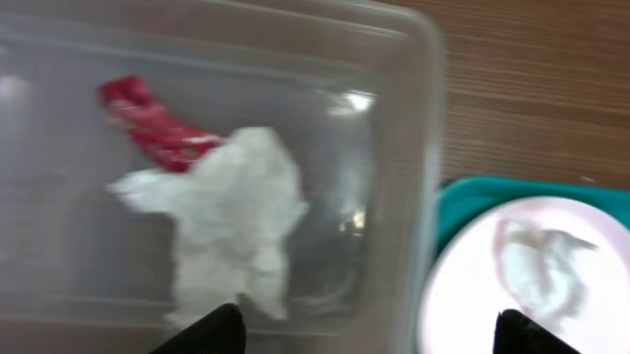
Prompt: Is the white napkin at [235, 206] sitting left or right of the fingertips?
Response: left

Prompt: what's the in-plane offset to the white-pinkish plate at [617, 331] from the tool tip's line
(Unit: cm)
Response: 19.0 to the right, 15.4 down

Prompt: How far must the jaws travel forward to reach the level of the white napkin at [235, 206], in cm? Leave out the unit.
Response: 12.4

Prompt: What distance separates the white-pinkish plate at [617, 331] from the camera, in cm? Leave out the unit.
Response: 29.1

